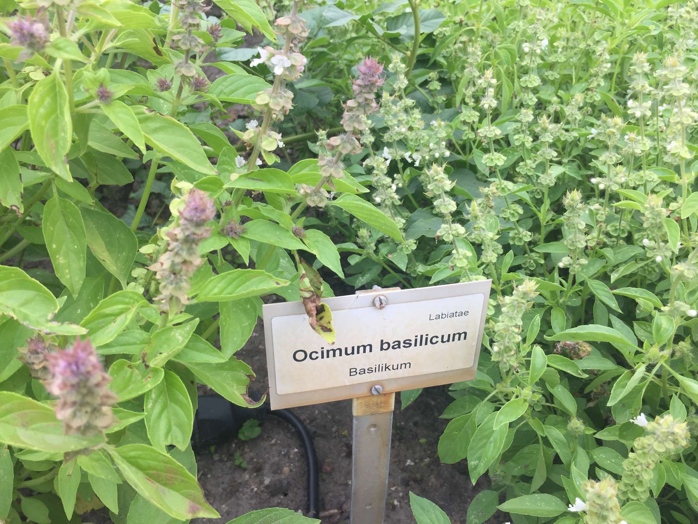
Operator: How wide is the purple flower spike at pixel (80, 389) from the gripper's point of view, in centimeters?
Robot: 2.3
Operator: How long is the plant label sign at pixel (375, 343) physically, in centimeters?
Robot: 12.6
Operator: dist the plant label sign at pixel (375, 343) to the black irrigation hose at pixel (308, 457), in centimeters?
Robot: 21.1
